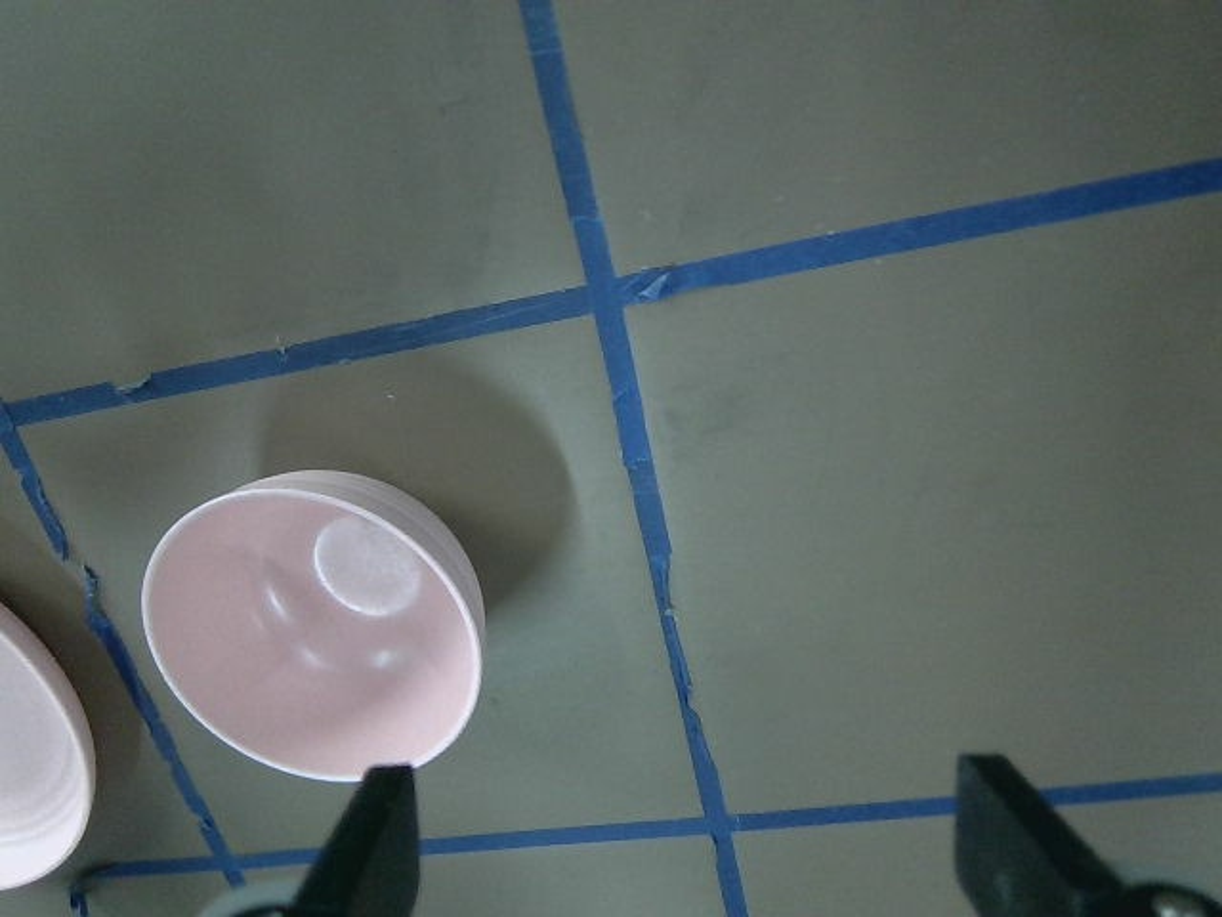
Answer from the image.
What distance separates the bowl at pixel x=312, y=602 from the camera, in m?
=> around 0.361 m
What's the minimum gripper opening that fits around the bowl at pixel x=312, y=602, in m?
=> around 0.122 m
